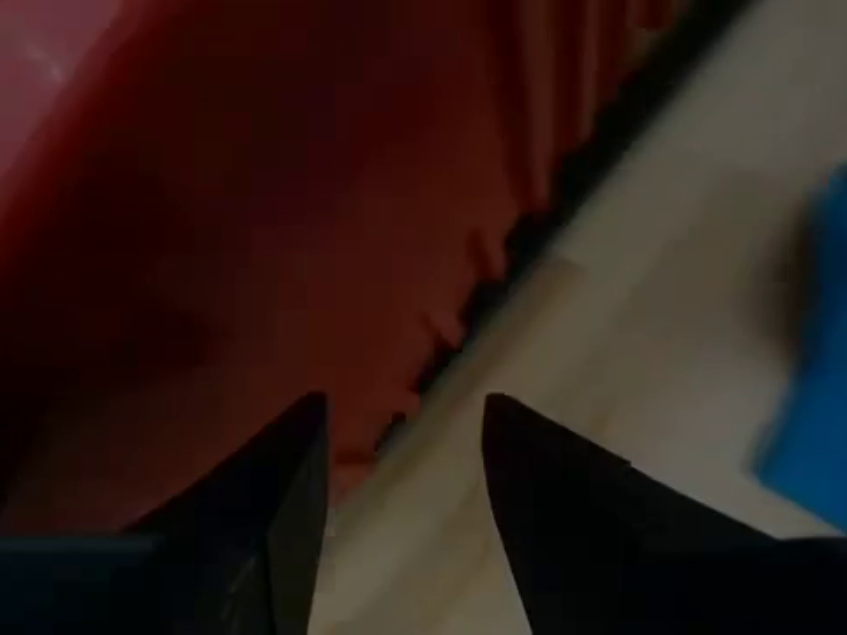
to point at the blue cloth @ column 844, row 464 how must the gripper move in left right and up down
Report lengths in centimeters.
Right: 16.7 cm, down: 6.6 cm

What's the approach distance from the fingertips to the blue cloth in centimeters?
8.4 cm

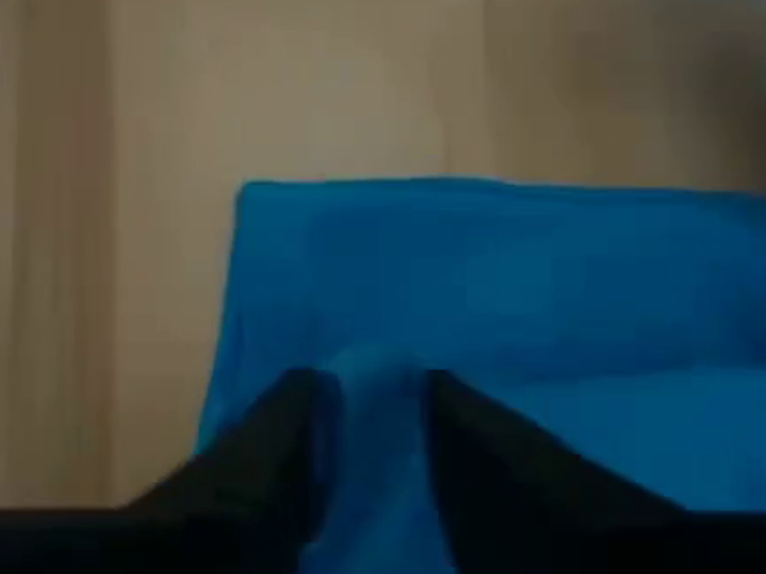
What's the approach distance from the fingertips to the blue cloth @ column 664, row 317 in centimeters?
4.8 cm

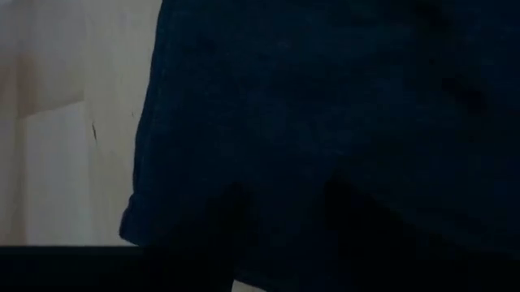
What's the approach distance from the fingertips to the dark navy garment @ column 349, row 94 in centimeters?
1.6 cm

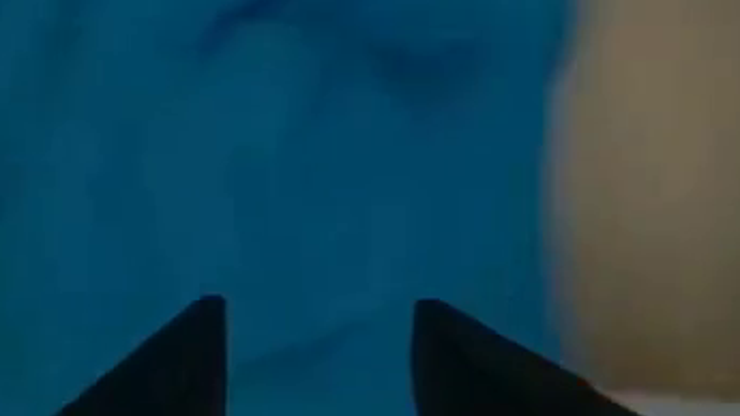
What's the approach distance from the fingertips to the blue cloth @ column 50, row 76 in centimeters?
10.1 cm

